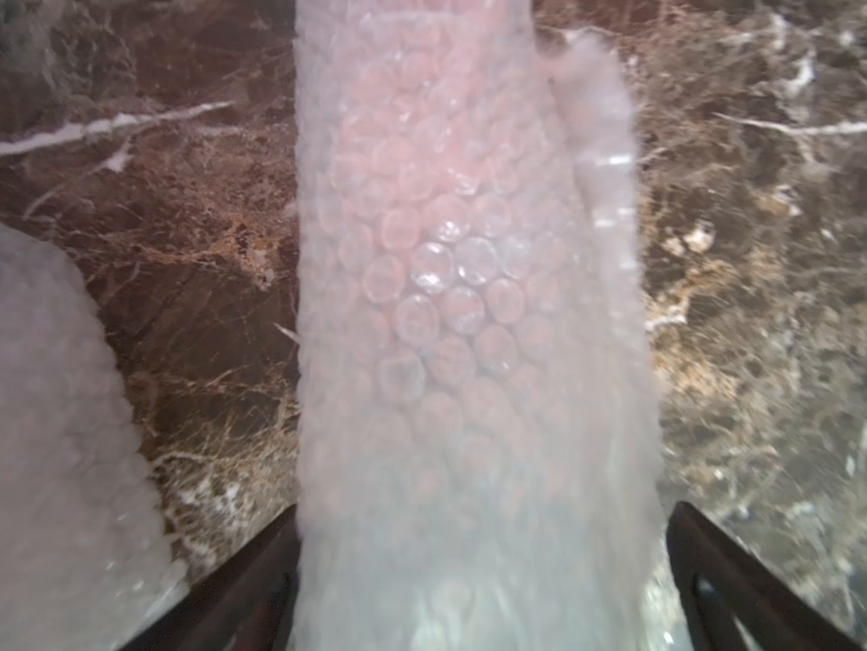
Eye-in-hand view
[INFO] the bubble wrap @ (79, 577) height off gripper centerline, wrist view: down by 2.6 cm
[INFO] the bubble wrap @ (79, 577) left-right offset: left by 12.2 cm
